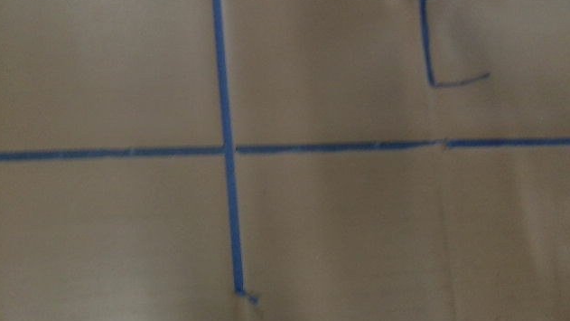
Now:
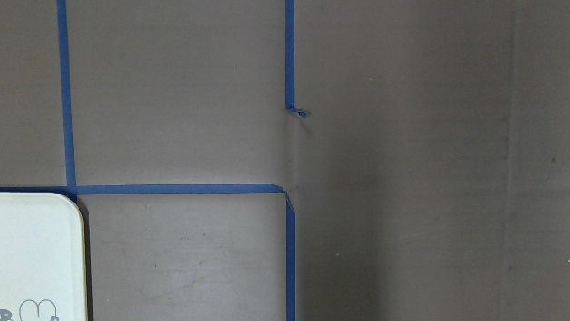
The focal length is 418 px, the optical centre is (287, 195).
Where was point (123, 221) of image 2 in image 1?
out of view
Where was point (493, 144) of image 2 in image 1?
[438, 311]
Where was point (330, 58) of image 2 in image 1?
[276, 238]
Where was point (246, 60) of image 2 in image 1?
[191, 245]
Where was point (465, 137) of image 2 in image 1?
[412, 307]
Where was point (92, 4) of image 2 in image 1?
[22, 194]
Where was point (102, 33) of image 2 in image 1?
[32, 225]
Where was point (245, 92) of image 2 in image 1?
[191, 278]
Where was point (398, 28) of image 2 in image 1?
[340, 207]
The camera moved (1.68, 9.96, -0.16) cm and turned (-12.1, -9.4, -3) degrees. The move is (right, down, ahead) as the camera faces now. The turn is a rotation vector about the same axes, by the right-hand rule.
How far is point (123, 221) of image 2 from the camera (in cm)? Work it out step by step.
Same point in image 1: out of view, so can't triangulate
Depth ≈ 46.4 cm
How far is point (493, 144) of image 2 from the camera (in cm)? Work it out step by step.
Same point in image 1: (438, 311)
Lens distortion: small
With the camera's turn undone = (438, 311) rotated by (12.1, 9.4, 3) degrees = (509, 235)
Disparity in y = 235 - 144 = 91 px
Pixels from centre = 235 - 195 = 40 px
Depth = (focal length * move down - pixels from centre * move ahead) / disparity = (418 * 9.96 - 40 * (-0.16)) / 91 = (4163.28 - (-6.4)) / 91 = 4169.68 / 91 = 45.8 cm
